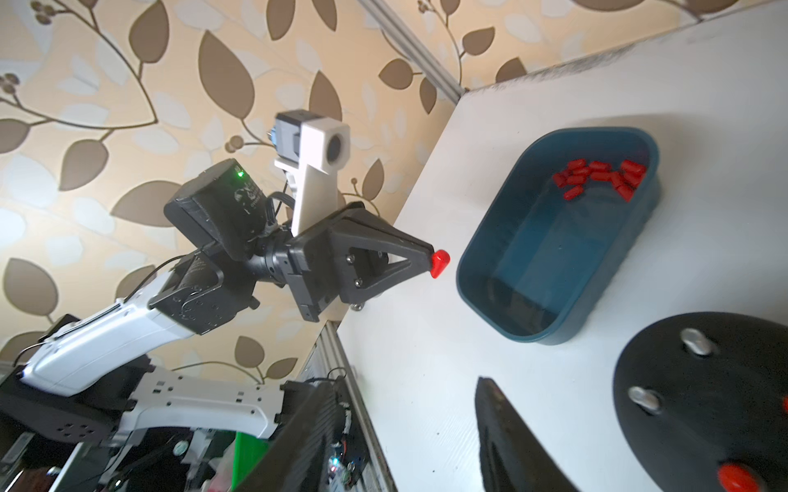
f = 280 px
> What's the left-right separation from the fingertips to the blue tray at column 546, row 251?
Right by 19.6 centimetres.
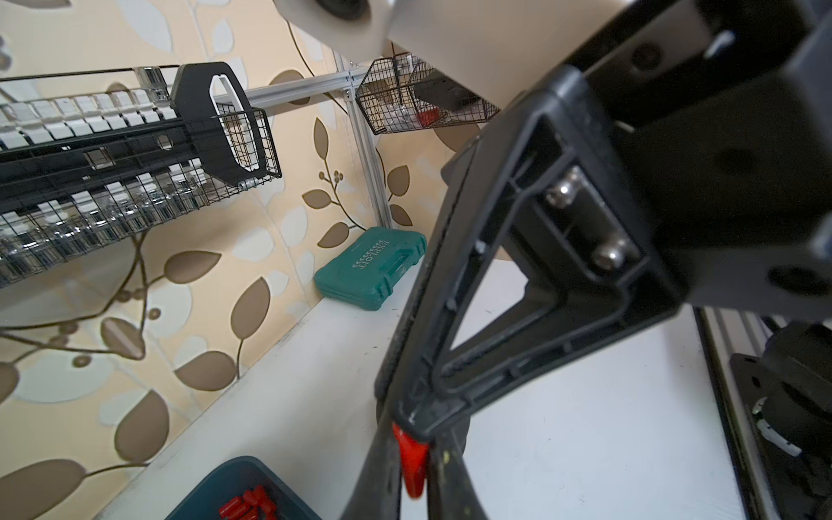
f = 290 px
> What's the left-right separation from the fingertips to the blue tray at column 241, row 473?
Left by 21.8 centimetres.
